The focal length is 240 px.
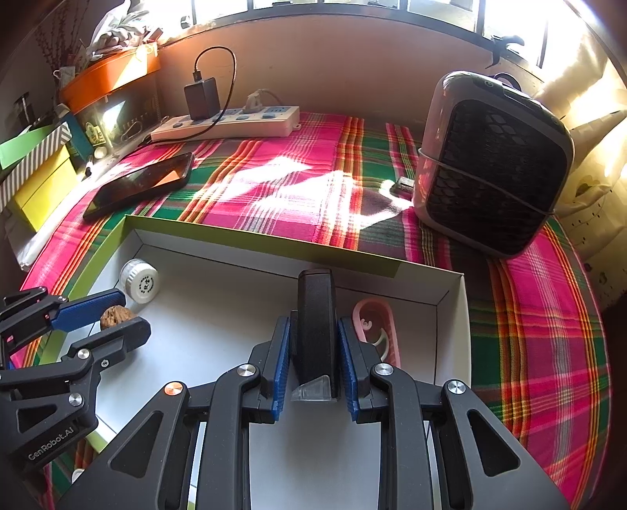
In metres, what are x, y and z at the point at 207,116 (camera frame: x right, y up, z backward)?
(-0.163, 0.231, -0.304)

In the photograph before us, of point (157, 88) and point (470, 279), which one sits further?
point (157, 88)

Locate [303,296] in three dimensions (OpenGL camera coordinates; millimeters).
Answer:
(-4, -16, -118)

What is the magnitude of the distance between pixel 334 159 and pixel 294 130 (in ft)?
0.340

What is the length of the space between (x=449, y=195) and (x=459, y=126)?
51 millimetres

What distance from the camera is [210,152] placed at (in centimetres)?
27.7

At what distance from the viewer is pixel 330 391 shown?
3.61 inches

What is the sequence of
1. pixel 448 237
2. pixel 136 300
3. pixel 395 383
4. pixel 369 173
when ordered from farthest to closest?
pixel 369 173 → pixel 448 237 → pixel 136 300 → pixel 395 383

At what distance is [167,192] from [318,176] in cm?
16.5

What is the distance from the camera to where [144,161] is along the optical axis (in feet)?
0.947

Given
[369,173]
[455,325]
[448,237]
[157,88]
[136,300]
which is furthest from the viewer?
[157,88]

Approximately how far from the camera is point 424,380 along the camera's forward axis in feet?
0.368

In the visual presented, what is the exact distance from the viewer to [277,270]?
15.0 cm

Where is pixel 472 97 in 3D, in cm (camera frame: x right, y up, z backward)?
(9.7, 10.1, -9.5)

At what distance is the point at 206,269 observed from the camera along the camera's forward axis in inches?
6.24

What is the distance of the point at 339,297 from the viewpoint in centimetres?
14.4

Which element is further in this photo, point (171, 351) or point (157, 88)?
point (157, 88)

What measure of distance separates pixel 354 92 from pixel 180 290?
1.350 feet

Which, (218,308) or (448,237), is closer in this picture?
(218,308)

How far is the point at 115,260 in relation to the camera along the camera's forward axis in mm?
146

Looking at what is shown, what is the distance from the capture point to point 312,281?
0.122 m

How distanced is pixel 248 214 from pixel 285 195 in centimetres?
3.9

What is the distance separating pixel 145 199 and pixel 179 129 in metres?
0.165
